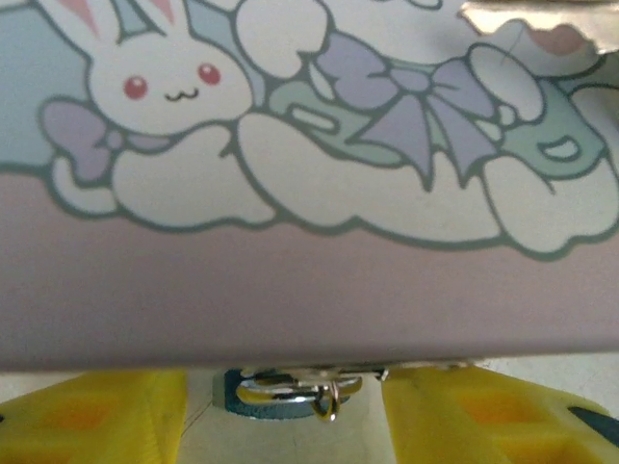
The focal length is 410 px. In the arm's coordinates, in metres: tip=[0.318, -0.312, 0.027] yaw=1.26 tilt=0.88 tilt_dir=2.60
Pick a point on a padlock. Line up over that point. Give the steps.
Padlock: pixel (264, 412)
Spot straight below the gripper: (283, 370)
Offset right in the image ≈ -0.005 m
Offset up in the image ≈ -0.009 m
Image right, in the arm's axes = (cos(yaw), sin(yaw)) = (cos(1.26), sin(1.26)) = (0.306, 0.952)
Image up, in the arm's axes = (-sin(yaw), cos(yaw)) = (-0.952, 0.306)
Move = offset right × image right + offset up × image up = -0.005 × (0.306, 0.952) + (-0.009) × (-0.952, 0.306) = (0.007, -0.008) m
Goal = tip + move = (0.318, -0.312) + (0.007, -0.008) = (0.325, -0.320) m
Distance to move = √(0.007² + (-0.008)²) = 0.011 m
Lined up to begin with (within 0.02 m)? 0.011 < 0.02, so yes
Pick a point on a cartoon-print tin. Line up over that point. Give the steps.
Cartoon-print tin: pixel (264, 277)
Spot straight below the gripper: (283, 370)
Offset right in the image ≈ -0.015 m
Offset up in the image ≈ 0.010 m
Image right, in the arm's axes = (cos(yaw), sin(yaw)) = (cos(1.26), sin(1.26)) = (0.306, 0.952)
Image up, in the arm's axes = (-sin(yaw), cos(yaw)) = (-0.952, 0.306)
Move = offset right × image right + offset up × image up = -0.015 × (0.306, 0.952) + 0.010 × (-0.952, 0.306) = (-0.014, -0.011) m
Goal = tip + move = (0.318, -0.312) + (-0.014, -0.011) = (0.304, -0.323) m
Distance to move = √((-0.014)² + (-0.011)²) = 0.018 m
Lined up to begin with (within 0.02 m)? 0.018 < 0.02, so yes
